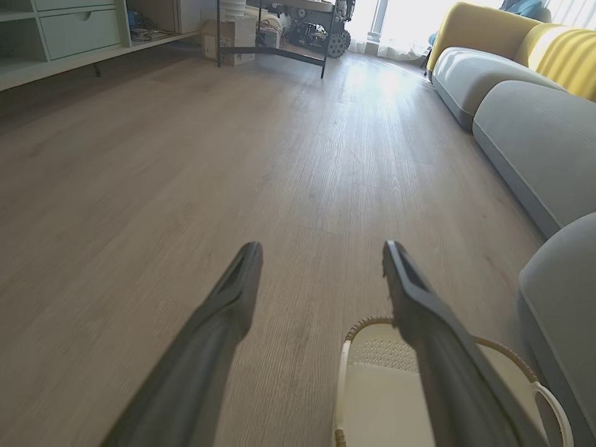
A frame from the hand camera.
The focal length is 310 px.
Of point (13,302) and point (254,48), the one with the larger depth is point (254,48).
Of point (480,211) and point (572,369), the one with the larger depth is point (480,211).
Of point (556,30) and point (8,149), the one with the larger depth is point (556,30).
